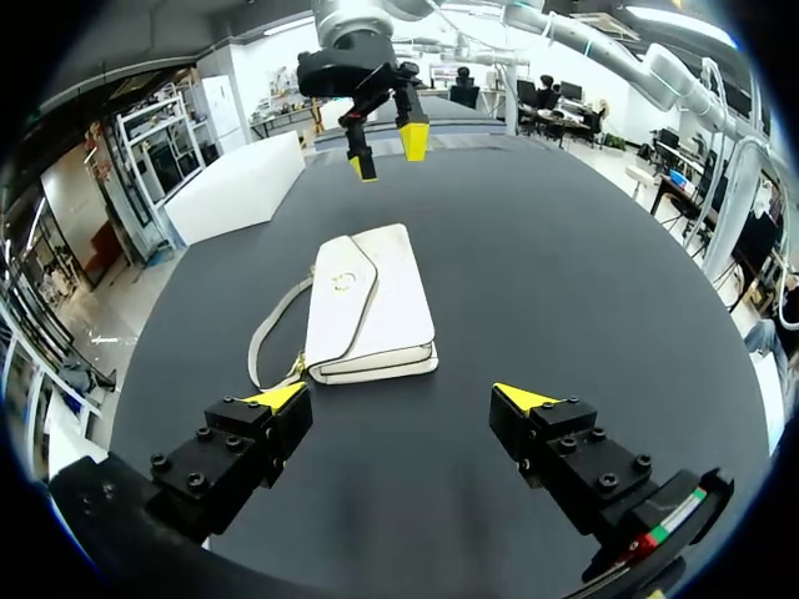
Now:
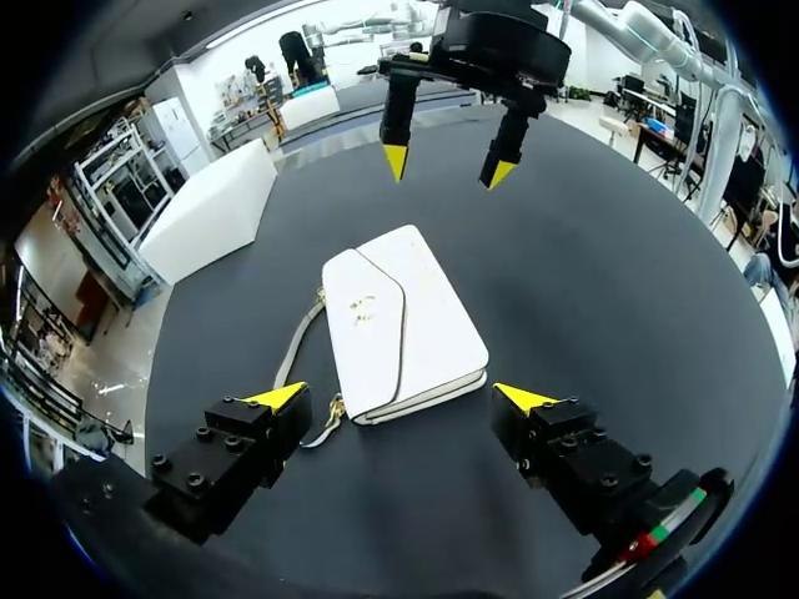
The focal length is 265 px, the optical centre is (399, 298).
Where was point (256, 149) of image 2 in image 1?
[289, 140]
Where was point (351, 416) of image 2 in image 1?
[308, 369]
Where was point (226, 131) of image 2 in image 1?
[268, 119]
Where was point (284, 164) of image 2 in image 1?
[313, 159]
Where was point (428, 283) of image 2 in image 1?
[401, 270]
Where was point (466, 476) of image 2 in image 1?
[397, 450]
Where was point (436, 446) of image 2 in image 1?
[376, 415]
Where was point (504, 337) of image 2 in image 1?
[465, 333]
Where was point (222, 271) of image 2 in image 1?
[236, 241]
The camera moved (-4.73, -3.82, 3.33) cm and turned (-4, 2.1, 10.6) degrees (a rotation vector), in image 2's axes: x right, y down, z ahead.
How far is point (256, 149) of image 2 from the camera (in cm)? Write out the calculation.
Same point in image 1: (289, 140)
Lens distortion: too large to triangulate
Estimated depth: about 59.8 cm
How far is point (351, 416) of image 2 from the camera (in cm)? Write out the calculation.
Same point in image 1: (308, 369)
Lens distortion: too large to triangulate
Estimated depth: about 21.4 cm
